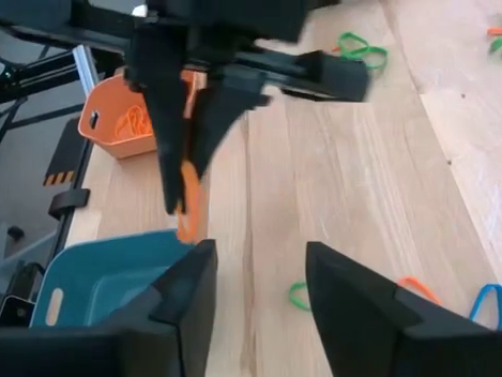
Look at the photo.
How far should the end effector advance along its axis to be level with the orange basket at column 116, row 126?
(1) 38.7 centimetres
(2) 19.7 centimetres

1

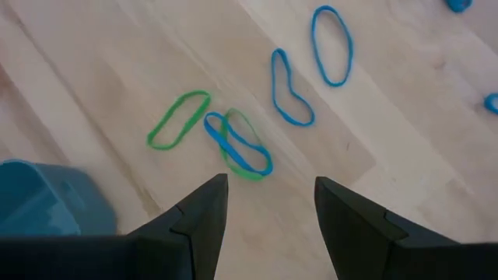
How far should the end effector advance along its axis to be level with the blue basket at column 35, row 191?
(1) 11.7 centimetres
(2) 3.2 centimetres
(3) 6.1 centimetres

1

